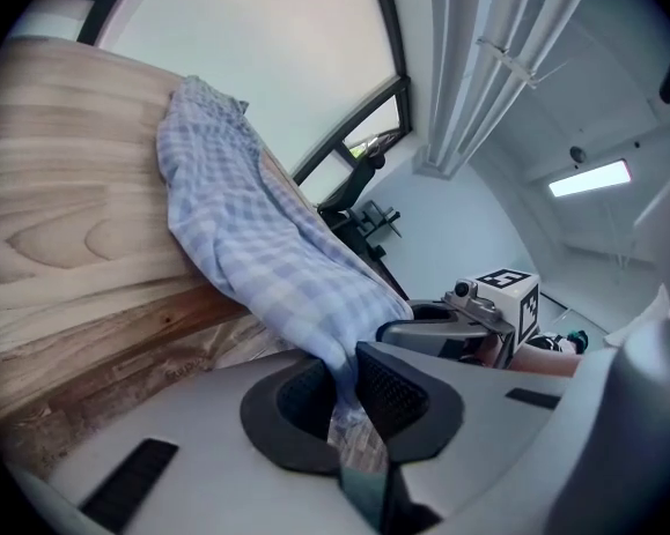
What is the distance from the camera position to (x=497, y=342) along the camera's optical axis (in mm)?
119

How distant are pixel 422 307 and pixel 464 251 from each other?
3275mm

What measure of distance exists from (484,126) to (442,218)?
186.6 centimetres

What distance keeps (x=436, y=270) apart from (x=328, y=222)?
2.39m

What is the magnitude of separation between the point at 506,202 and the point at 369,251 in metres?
2.71

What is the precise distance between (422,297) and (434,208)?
1.65 metres

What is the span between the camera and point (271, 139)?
1071 millimetres

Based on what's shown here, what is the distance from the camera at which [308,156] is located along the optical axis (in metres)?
1.44

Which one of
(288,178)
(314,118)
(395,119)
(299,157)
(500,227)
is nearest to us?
(288,178)

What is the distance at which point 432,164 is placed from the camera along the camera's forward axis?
2537 millimetres

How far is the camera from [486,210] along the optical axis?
234.0 centimetres

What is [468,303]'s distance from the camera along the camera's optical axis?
0.16 m

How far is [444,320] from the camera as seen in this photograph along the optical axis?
5.73 inches

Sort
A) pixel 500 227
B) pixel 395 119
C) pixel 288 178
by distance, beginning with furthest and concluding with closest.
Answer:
1. pixel 500 227
2. pixel 395 119
3. pixel 288 178

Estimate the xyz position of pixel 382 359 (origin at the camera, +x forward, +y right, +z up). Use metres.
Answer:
(0.084, 0.024, -0.049)

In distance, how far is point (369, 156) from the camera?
1.30 meters

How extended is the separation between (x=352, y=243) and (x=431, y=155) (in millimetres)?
2404

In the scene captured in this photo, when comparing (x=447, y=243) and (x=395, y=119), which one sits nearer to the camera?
(x=395, y=119)

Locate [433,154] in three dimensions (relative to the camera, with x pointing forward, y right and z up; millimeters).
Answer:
(2263, 1586, 1844)

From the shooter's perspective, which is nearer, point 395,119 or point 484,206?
point 395,119

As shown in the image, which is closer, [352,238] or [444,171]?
[352,238]

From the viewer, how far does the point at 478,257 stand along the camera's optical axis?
8.331 feet

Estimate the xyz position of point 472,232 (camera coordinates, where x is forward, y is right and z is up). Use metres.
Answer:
(2.508, 2.401, 0.587)
